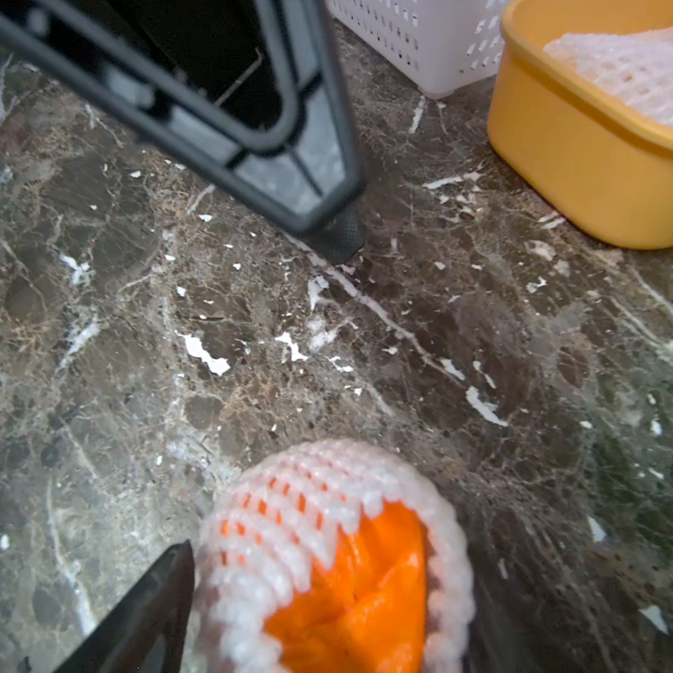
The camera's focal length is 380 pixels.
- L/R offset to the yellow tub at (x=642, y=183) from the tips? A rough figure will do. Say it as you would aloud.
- Fifteen centimetres right
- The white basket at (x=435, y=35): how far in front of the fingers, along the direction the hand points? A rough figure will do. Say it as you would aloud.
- Twenty-four centimetres
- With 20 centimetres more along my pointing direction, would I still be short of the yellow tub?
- No
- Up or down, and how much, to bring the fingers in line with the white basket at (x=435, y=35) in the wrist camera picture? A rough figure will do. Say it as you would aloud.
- Fifteen centimetres up
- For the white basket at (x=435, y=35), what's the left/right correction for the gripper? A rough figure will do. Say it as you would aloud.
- Eight centimetres right
